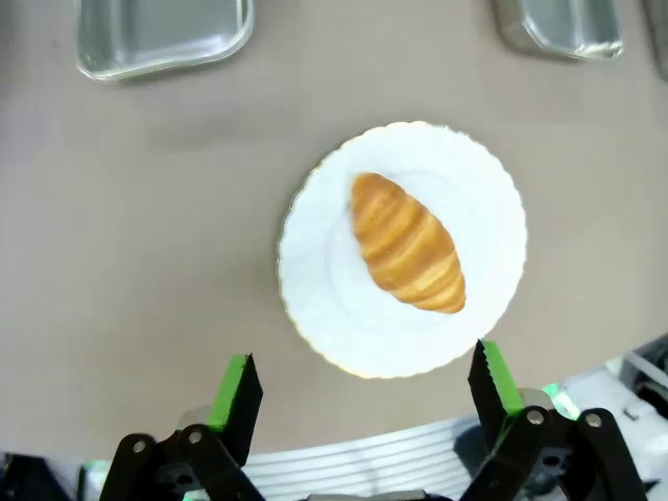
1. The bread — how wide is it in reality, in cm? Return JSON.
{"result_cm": 6.8}
